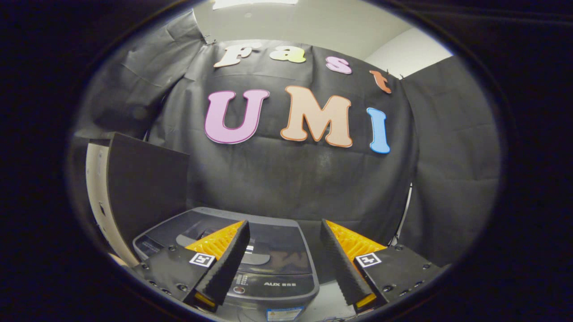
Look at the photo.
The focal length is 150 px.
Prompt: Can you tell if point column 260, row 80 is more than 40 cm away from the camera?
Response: Yes.

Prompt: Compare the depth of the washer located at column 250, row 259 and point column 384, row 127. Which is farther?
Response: Point column 384, row 127.

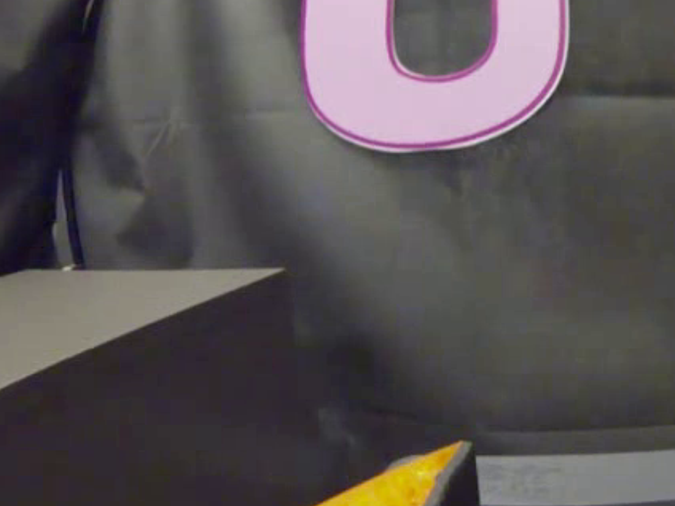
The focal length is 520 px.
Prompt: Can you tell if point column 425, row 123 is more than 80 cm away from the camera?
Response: No.

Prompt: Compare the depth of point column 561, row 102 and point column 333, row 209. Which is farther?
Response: Point column 333, row 209.

